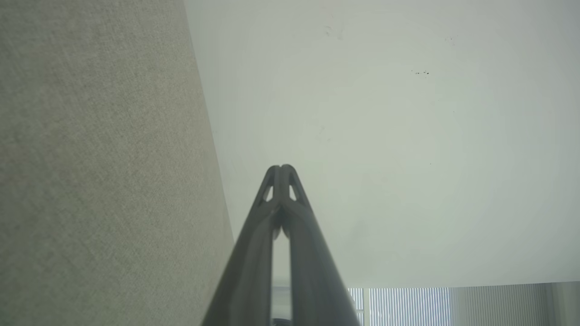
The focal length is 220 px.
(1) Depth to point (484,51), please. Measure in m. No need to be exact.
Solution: about 0.54 m
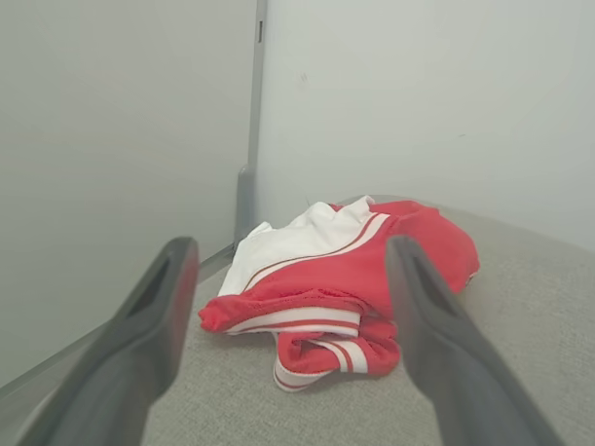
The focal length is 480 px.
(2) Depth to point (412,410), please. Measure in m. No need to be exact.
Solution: about 0.29 m
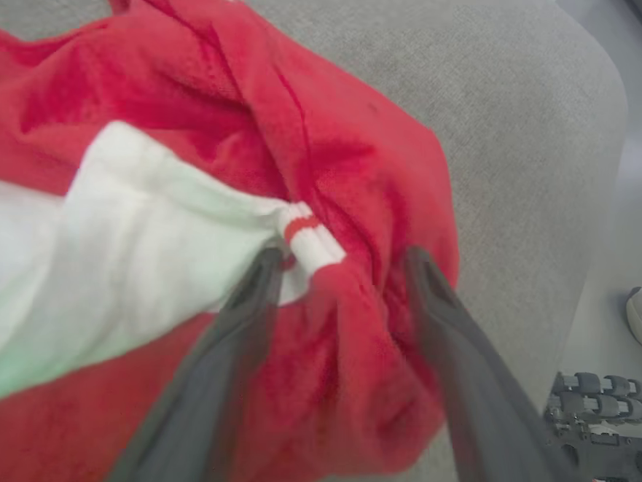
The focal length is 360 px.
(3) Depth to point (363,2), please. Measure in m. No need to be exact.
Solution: about 0.21 m
